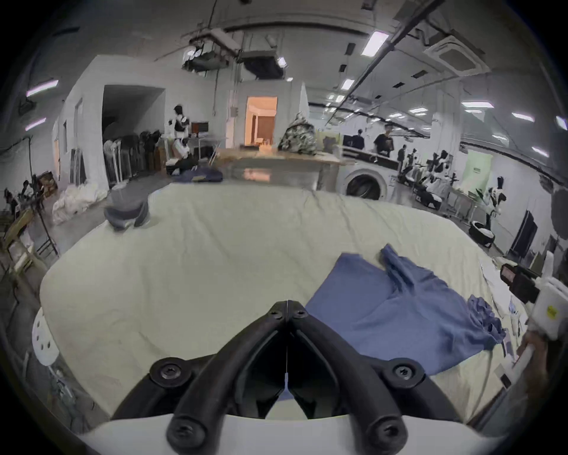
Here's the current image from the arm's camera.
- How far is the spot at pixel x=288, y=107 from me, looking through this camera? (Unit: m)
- roughly 5.09 meters
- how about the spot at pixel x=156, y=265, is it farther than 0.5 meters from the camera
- no
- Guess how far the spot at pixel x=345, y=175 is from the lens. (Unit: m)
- roughly 1.41 meters
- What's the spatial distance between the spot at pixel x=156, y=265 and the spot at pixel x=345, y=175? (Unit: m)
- roughly 1.49 meters
